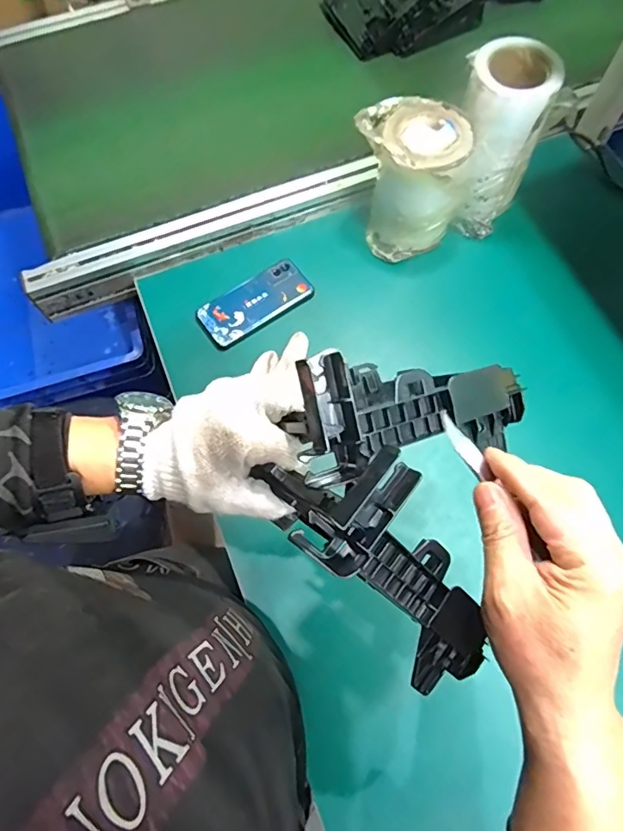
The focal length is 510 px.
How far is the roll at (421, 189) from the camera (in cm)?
72.2
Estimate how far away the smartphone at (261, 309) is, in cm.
73.4
